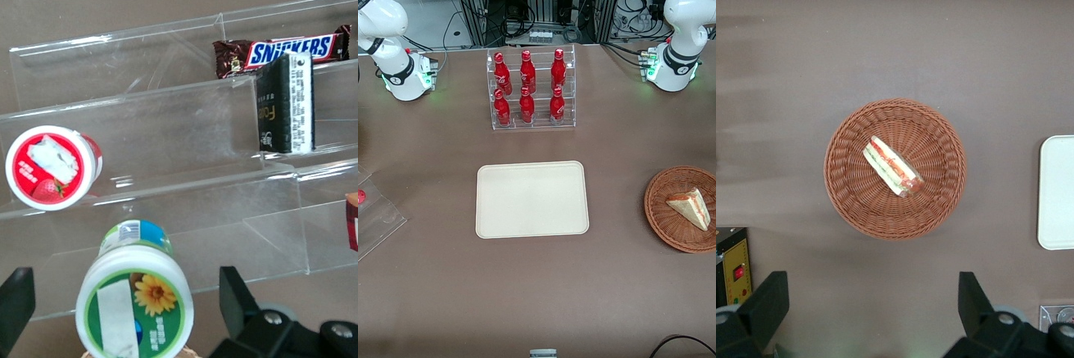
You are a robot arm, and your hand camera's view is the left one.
How should I move — left/right, up/down — so the gripper aims at the green gum at x=134, y=300?
right 0.2 inches, down 0.3 inches
